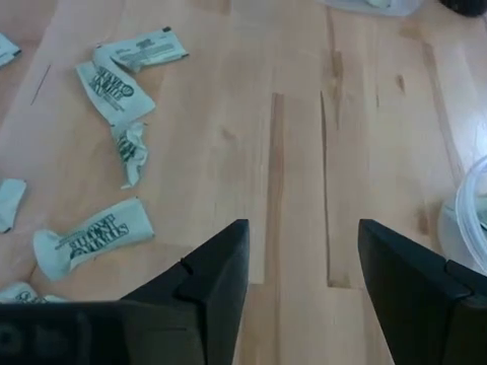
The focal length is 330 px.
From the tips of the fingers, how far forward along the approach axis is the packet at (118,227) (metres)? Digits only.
0.080
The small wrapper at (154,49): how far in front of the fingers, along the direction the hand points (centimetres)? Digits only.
18.7
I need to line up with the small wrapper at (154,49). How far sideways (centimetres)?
left: 11.1
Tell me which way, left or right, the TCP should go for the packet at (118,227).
left
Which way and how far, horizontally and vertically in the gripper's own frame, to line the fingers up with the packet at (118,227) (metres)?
left: 0.109, down: 0.041
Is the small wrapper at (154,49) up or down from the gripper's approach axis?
up
